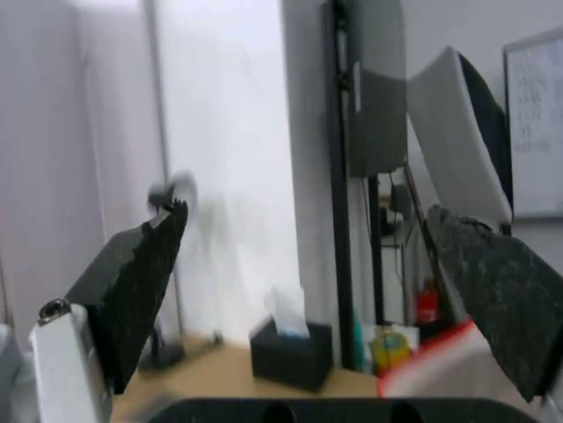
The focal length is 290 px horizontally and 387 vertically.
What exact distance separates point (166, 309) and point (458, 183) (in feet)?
4.956

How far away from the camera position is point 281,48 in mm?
770

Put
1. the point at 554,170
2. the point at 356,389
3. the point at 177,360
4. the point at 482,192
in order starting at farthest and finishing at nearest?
1. the point at 554,170
2. the point at 482,192
3. the point at 177,360
4. the point at 356,389

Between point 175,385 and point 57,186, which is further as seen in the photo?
point 57,186

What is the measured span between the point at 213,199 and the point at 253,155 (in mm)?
205

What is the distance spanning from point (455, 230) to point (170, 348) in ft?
3.236

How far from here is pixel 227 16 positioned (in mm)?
853

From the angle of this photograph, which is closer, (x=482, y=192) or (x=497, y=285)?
(x=497, y=285)

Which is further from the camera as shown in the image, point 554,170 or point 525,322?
point 554,170

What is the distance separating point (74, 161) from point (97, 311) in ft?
4.076

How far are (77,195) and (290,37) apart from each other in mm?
904

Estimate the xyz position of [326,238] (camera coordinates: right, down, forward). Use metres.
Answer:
(0.155, 0.066, 0.963)

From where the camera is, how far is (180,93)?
39.32 inches

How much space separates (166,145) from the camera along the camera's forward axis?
3.491ft

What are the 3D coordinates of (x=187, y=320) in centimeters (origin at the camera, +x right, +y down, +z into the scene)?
(-35.8, 31.1, 110.2)

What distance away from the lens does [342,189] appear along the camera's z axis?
87.0cm

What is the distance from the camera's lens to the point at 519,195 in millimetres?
2145

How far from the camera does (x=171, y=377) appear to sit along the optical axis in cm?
83.6

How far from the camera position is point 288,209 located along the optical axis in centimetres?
81.8

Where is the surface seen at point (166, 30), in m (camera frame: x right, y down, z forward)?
(-0.401, -0.482, 1.000)

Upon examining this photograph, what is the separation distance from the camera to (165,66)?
1025 mm

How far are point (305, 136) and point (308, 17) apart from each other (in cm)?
27.2

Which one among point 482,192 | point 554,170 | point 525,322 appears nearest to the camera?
point 525,322
